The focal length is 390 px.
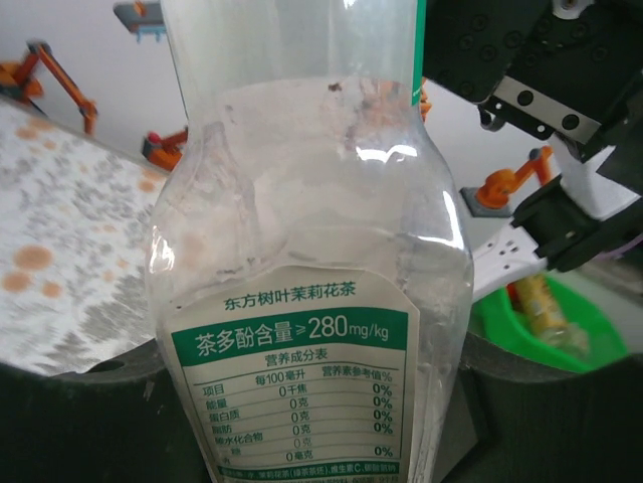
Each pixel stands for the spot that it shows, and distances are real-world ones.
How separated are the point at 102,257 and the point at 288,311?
57.2cm

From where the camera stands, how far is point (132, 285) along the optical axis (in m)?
0.549

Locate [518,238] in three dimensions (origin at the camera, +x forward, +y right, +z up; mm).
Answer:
(470, 242, 4)

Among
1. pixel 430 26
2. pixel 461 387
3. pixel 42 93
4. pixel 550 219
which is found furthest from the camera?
pixel 42 93

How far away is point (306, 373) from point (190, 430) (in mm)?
24

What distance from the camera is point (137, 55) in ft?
2.163

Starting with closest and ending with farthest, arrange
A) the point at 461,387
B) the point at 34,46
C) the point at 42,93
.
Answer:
the point at 461,387 → the point at 34,46 → the point at 42,93

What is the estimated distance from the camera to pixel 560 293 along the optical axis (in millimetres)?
895

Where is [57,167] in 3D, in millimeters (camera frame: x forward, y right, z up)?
(624, -416, 120)

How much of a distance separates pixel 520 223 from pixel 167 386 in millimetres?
494

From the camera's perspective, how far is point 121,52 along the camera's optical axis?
66.0 centimetres

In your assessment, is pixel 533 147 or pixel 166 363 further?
pixel 533 147

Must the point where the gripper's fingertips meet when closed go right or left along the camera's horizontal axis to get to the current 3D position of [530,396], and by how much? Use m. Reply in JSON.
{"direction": "right", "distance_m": 0.023}

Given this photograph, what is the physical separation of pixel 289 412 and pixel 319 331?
0.015 m

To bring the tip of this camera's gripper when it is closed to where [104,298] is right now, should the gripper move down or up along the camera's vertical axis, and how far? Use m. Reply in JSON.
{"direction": "down", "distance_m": 0.055}

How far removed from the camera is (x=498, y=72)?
0.155 meters

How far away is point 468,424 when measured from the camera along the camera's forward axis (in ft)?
0.184

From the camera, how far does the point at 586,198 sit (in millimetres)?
402

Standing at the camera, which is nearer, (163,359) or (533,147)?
(163,359)

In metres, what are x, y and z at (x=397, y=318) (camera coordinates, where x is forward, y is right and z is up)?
(0.072, 0.015, -0.014)

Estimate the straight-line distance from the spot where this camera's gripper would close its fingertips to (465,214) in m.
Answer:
0.691

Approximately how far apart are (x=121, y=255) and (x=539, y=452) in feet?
2.016

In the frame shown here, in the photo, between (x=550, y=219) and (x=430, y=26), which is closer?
(x=430, y=26)

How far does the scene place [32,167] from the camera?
60.2 cm

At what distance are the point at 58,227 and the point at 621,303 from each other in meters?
1.125

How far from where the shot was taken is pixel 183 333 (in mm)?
73

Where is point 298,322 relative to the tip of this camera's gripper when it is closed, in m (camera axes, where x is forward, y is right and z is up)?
(-0.080, -0.005, 0.005)
